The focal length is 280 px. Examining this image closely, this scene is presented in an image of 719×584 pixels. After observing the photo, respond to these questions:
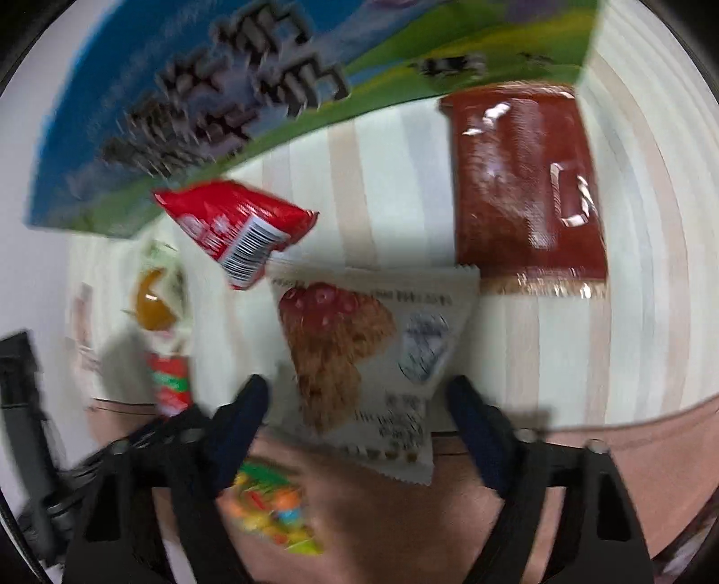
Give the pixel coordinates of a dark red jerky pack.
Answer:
[526, 189]

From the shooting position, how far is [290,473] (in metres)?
0.141

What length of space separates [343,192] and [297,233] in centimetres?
2.7

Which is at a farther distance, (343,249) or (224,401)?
(224,401)

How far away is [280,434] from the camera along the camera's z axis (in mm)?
143

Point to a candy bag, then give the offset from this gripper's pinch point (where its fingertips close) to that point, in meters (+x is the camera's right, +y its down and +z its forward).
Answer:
(270, 508), offset (-0.053, 0.087, 0.002)

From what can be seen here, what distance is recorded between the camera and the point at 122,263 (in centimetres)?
19.3

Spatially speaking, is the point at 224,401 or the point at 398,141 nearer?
the point at 398,141

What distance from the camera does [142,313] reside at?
14.1 centimetres

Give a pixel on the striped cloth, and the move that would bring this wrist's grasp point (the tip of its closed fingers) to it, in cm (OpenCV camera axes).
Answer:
(382, 180), offset (1.0, -8.8, -2.3)

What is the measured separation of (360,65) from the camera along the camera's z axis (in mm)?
72

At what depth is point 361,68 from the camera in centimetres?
7.4

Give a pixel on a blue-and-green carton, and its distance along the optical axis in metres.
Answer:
(202, 103), 0.073 metres

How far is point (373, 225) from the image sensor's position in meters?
0.110

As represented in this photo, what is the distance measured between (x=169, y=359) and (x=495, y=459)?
212 mm

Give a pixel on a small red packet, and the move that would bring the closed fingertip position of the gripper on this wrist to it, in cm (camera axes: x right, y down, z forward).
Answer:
[238,229], offset (-4.7, -6.6, -2.8)

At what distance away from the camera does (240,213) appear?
3.86 inches

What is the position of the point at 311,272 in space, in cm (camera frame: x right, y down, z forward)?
(-1.9, -1.4, 11.9)

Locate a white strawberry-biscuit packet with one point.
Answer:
(369, 360)

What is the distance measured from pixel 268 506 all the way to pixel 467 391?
0.447ft

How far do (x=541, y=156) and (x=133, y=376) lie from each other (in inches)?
13.03

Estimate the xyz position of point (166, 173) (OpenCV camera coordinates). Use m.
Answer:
(-0.100, -0.069, 0.110)
